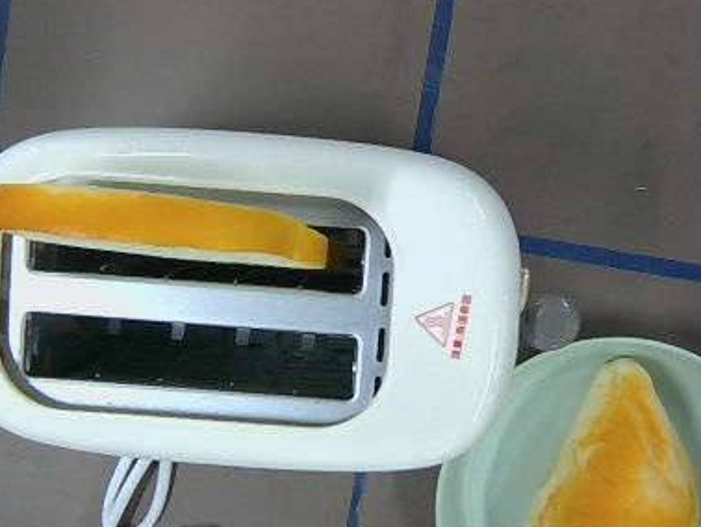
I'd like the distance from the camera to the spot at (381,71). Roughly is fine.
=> 478mm
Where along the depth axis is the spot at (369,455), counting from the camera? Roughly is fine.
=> 339mm
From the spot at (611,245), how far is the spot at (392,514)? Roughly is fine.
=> 205mm
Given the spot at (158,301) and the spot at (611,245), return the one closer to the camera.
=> the spot at (158,301)
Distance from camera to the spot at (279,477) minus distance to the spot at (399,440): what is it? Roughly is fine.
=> 185mm
